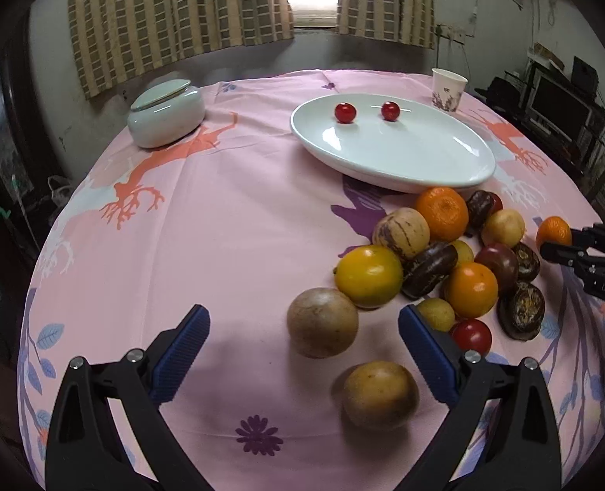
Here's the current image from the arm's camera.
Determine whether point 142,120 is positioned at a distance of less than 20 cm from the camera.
Nope.
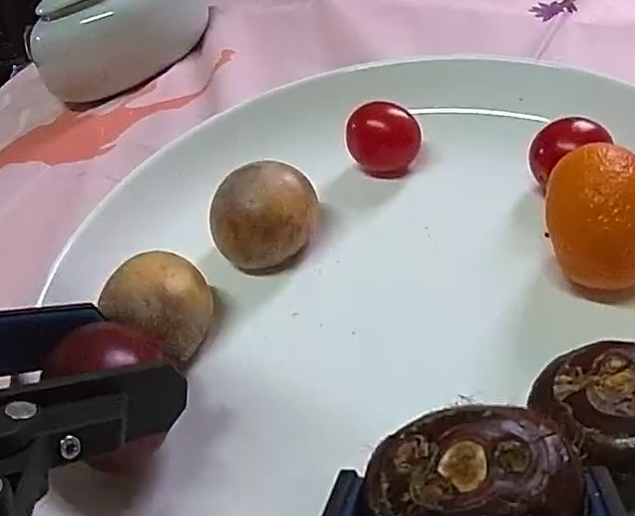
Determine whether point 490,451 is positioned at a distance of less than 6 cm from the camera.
Nope.
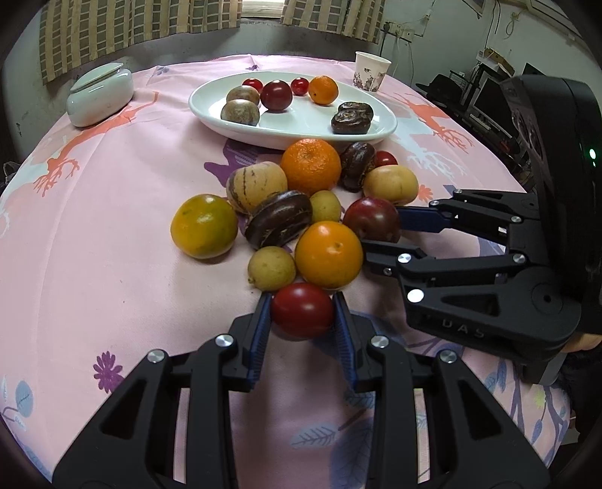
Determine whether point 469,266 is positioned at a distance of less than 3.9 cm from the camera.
Nope.
